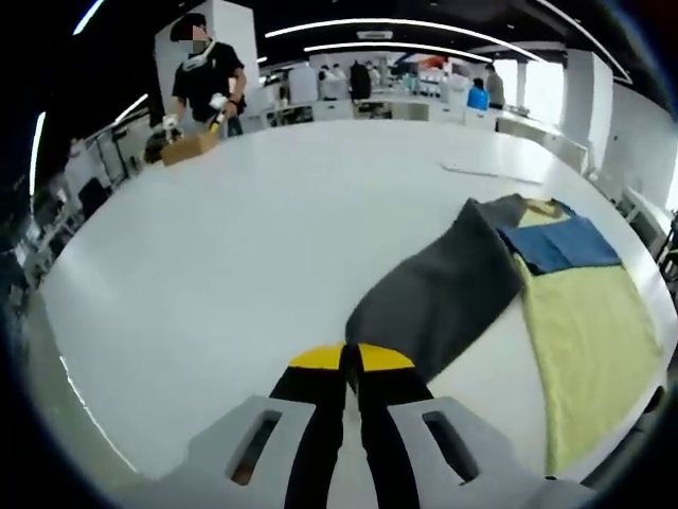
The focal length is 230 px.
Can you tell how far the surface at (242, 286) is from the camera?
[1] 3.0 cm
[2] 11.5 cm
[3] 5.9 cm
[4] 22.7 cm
[4] 22.7 cm
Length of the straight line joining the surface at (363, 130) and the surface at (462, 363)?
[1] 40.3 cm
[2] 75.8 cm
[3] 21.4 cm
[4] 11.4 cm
[2] 75.8 cm
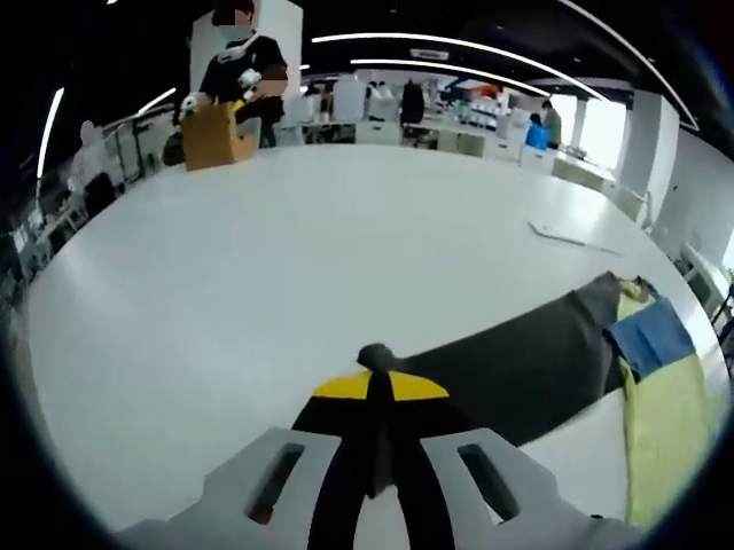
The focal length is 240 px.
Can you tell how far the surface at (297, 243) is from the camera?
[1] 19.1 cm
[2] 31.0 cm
[2] 31.0 cm
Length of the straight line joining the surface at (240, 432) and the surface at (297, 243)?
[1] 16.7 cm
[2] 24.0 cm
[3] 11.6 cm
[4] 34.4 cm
[2] 24.0 cm
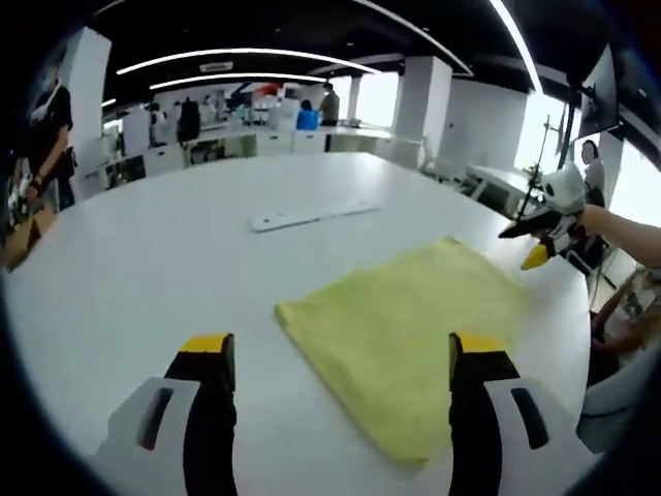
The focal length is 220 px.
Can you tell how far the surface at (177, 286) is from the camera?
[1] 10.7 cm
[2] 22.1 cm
[2] 22.1 cm
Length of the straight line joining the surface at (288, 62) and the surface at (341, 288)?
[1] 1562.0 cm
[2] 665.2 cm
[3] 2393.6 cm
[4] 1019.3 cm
[2] 665.2 cm
